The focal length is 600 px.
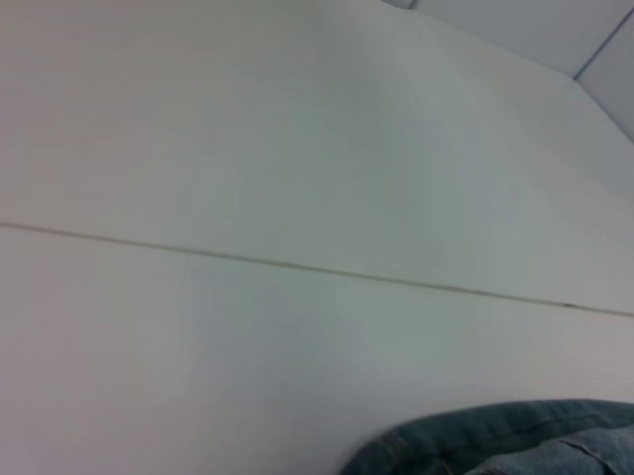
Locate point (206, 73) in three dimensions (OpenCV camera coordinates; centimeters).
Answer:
(-8.7, -14.0, 50.8)

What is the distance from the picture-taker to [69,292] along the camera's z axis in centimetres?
29.9

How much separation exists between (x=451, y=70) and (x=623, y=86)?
0.413 meters

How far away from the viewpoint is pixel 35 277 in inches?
11.64

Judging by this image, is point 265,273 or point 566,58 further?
point 566,58

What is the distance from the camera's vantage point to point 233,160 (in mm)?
440

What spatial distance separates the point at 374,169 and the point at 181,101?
0.175 meters

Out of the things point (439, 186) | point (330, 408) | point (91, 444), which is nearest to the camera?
point (91, 444)

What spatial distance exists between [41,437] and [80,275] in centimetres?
8.9

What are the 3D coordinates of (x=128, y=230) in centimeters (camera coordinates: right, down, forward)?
(-10.4, -0.6, 34.5)

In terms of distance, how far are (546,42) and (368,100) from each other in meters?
0.602

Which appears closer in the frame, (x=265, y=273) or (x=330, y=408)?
(x=330, y=408)

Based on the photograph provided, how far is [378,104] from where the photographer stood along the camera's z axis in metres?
0.631

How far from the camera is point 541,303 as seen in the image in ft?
1.666

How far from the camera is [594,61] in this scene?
3.599 ft

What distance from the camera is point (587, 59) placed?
110.9 centimetres

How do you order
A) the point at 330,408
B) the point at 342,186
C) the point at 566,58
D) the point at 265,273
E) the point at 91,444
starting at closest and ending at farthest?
the point at 91,444, the point at 330,408, the point at 265,273, the point at 342,186, the point at 566,58

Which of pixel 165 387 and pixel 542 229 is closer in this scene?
pixel 165 387

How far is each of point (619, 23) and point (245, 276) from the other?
998mm

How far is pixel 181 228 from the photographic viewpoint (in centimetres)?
36.6

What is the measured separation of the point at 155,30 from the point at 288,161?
0.560ft

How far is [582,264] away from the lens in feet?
1.954

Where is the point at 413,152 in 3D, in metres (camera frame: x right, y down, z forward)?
(0.101, -0.086, 0.590)
